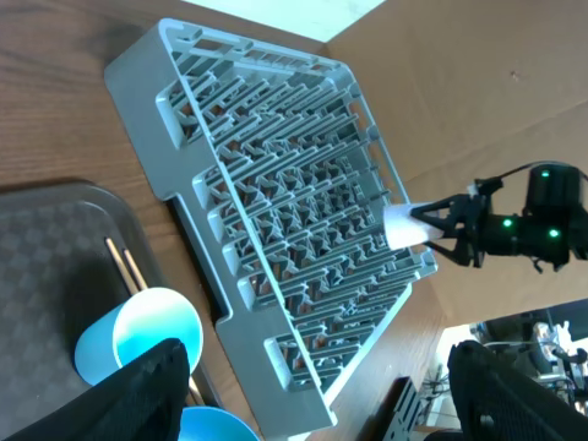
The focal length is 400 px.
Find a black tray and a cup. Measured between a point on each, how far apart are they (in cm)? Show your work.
Black tray: at (23, 279), depth: about 31.6 cm
Cup: at (154, 317), depth: about 32.8 cm
Difference in the image plane: about 10.6 cm
Depth difference = 32.8 - 31.6 = 1.2 cm
Straight-line distance = sqrt(difference in the image plane^2 + depth difference^2) = sqrt(10.6^2 + 1.2^2) = 10.7 cm
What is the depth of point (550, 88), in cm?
82.7
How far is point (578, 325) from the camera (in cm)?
259.9
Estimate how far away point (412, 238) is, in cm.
61.2
